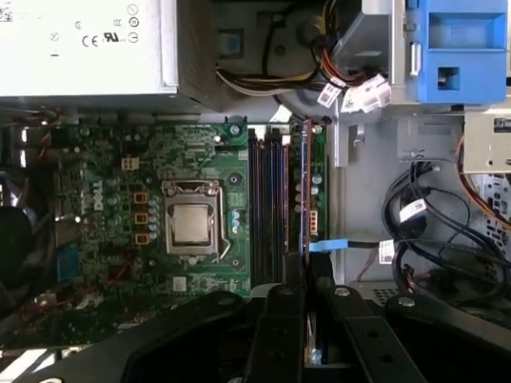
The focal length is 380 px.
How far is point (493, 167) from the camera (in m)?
0.19
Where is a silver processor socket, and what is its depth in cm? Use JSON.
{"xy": [192, 222], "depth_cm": 33.0}
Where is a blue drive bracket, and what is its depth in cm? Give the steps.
Pixel: (458, 17)
Opposite edges: (408, 17), (506, 18)
Apparent size = √((506 - 408)² + (18 - 17)²) = 98 px
Actual size ≈ 4.5 cm
Depth = focal length · actual size / apparent size = 380 · 4.5 / 98 = 17.4 cm
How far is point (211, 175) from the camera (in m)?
0.33
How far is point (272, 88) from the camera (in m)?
0.33
